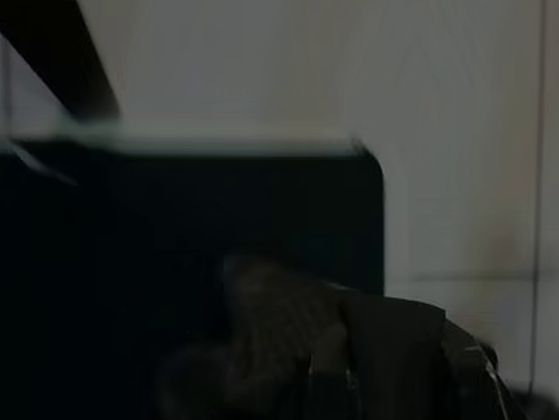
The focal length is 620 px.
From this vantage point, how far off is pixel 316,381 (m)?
The camera is 0.09 m from pixel 316,381.
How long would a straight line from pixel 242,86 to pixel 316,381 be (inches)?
Somewhere around 20 in.
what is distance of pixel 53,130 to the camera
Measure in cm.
It's 55 cm away.
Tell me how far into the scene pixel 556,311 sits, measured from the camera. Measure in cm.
68 cm.
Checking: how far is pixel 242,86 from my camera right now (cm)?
I'd say 59 cm.
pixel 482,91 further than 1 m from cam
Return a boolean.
False
